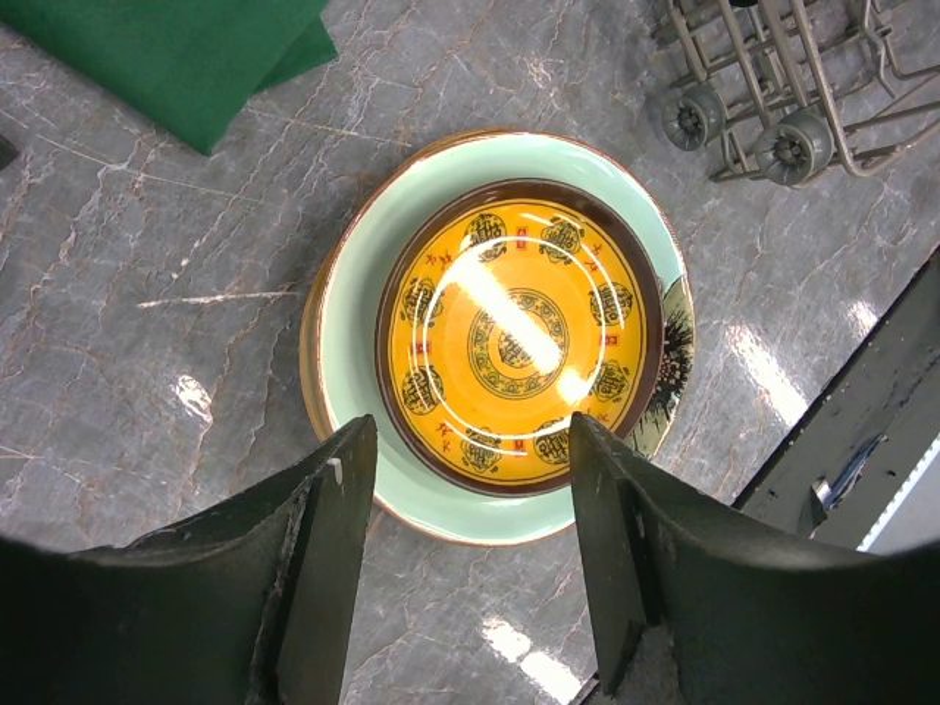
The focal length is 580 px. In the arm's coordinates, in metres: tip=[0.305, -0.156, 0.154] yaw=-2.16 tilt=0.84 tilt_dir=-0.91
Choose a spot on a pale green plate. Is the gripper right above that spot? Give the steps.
Pale green plate: at (353, 338)
Going straight down, the gripper lands at: (393, 375)
Error right in the picture ≈ -0.016 m
Error up in the picture ≈ 0.016 m
Picture right, in the arm's axes = (cos(yaw), sin(yaw)) = (cos(-2.16), sin(-2.16)) = (-0.556, -0.831)
Picture up, in the arm's axes = (-sin(yaw), cos(yaw)) = (0.831, -0.556)
Move = error right × picture right + error up × picture up = -0.016 × (-0.556, -0.831) + 0.016 × (0.831, -0.556) = (0.022, 0.004) m
Target = tip + move = (0.305, -0.156) + (0.022, 0.004) = (0.327, -0.152) m
Length of the move = √(0.022² + 0.004²) = 0.022 m
Lined up (within 0.02 m)? 0.022 ≥ 0.02, so no
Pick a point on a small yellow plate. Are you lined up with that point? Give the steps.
Small yellow plate: at (514, 331)
Going straight down, the gripper lands at: (393, 375)
Error right in the picture ≈ 0.062 m
Error up in the picture ≈ 0.016 m
Picture right, in the arm's axes = (cos(yaw), sin(yaw)) = (cos(-2.16), sin(-2.16)) = (-0.556, -0.831)
Picture up, in the arm's axes = (-sin(yaw), cos(yaw)) = (0.831, -0.556)
Move = error right × picture right + error up × picture up = 0.062 × (-0.556, -0.831) + 0.016 × (0.831, -0.556) = (-0.021, -0.060) m
Target = tip + move = (0.305, -0.156) + (-0.021, -0.060) = (0.284, -0.216) m
Length of the move = √((-0.021)² + (-0.060)²) = 0.064 m
Lined up (within 0.02 m)? 0.064 ≥ 0.02, so no
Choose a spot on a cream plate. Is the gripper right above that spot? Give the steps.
Cream plate: at (307, 350)
Going straight down, the gripper lands at: (393, 375)
Error right in the picture ≈ -0.035 m
Error up in the picture ≈ 0.011 m
Picture right, in the arm's axes = (cos(yaw), sin(yaw)) = (cos(-2.16), sin(-2.16)) = (-0.556, -0.831)
Picture up, in the arm's axes = (-sin(yaw), cos(yaw)) = (0.831, -0.556)
Move = error right × picture right + error up × picture up = -0.035 × (-0.556, -0.831) + 0.011 × (0.831, -0.556) = (0.029, 0.023) m
Target = tip + move = (0.305, -0.156) + (0.029, 0.023) = (0.334, -0.133) m
Length of the move = √(0.029² + 0.023²) = 0.037 m
Lined up (within 0.02 m)? 0.037 ≥ 0.02, so no
